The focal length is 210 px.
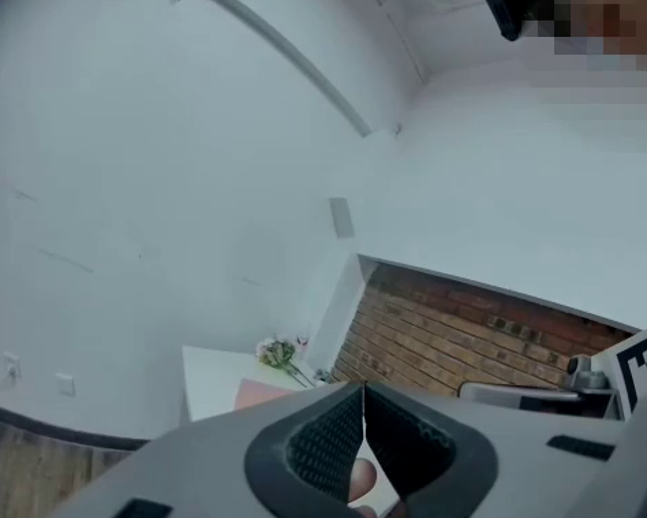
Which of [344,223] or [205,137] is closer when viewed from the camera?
[205,137]

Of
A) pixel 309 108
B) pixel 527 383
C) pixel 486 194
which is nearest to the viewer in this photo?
pixel 527 383

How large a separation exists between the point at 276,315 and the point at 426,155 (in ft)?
4.01

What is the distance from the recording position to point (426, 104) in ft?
4.08

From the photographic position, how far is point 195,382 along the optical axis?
55.8cm

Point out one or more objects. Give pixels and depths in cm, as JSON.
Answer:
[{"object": "folder", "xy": [258, 392], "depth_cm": 55.7}]

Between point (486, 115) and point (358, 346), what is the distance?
153.2cm

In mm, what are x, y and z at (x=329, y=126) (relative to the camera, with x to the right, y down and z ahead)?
(13, -727, 1057)

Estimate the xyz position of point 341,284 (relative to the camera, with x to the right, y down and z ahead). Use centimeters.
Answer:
(9.7, 13.9, 110.1)

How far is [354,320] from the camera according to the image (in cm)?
115.0

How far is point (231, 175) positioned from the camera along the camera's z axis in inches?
33.16

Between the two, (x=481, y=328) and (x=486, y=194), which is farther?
(x=486, y=194)

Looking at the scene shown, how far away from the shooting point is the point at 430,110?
1.19 meters

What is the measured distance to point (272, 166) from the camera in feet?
3.07

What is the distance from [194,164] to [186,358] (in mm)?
725

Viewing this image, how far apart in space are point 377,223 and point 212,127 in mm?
901

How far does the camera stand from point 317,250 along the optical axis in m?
1.15

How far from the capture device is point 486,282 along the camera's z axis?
606 millimetres
